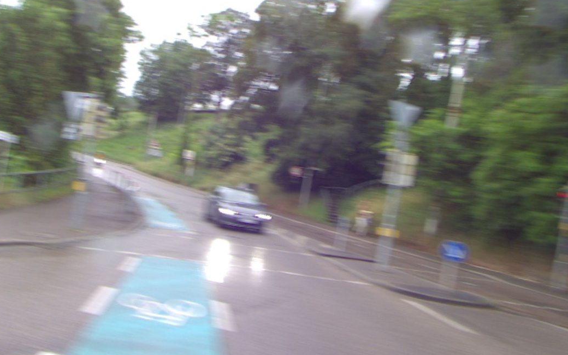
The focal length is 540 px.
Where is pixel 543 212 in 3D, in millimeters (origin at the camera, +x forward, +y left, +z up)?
(19613, -8893, -1204)

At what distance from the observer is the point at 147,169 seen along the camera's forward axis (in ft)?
208

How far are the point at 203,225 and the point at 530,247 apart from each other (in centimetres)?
1246

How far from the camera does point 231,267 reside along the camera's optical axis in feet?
35.9

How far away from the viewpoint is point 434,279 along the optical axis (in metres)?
15.2

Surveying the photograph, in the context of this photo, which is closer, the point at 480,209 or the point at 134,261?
the point at 134,261

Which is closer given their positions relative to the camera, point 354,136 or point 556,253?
point 556,253

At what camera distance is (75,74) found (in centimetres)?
2176

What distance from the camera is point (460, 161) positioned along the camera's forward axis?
2571 cm

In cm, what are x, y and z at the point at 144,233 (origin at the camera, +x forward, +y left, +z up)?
(1466, 390, -149)

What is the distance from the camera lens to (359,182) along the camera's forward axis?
39149mm

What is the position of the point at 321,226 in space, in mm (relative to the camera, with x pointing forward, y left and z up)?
(29235, -1975, -2542)

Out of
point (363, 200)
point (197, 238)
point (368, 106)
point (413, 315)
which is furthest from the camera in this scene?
point (368, 106)

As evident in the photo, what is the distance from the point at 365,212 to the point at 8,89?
56.5ft

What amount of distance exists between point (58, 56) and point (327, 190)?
24.4 metres

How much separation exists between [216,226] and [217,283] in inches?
402

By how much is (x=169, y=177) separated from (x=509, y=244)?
40.1 metres

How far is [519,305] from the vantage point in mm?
13013

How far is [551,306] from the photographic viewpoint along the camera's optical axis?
14.1 m

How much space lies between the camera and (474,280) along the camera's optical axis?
686 inches

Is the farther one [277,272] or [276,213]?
[276,213]

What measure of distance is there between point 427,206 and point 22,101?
2028 centimetres

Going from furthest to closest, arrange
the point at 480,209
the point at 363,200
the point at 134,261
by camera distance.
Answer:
the point at 363,200, the point at 480,209, the point at 134,261
